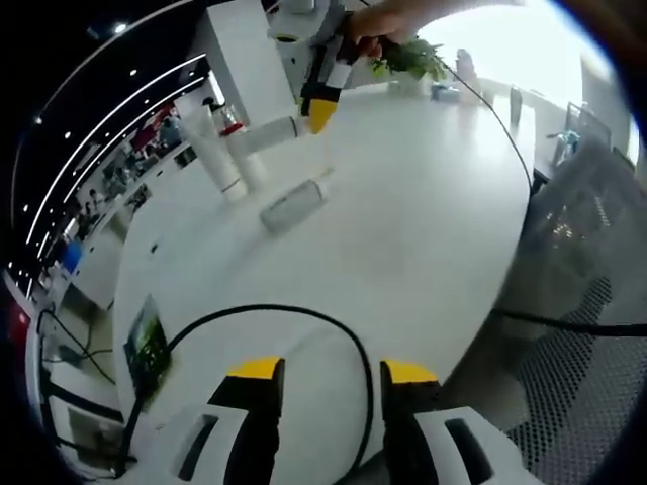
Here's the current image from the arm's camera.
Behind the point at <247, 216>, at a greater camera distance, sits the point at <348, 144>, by 8.5 centimetres.
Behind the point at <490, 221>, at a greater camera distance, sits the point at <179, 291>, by 4.7 centimetres.
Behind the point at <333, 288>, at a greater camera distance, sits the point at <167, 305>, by 4.0 centimetres.
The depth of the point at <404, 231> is 21.8 centimetres.
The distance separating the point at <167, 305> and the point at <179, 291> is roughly 3.1 centimetres.
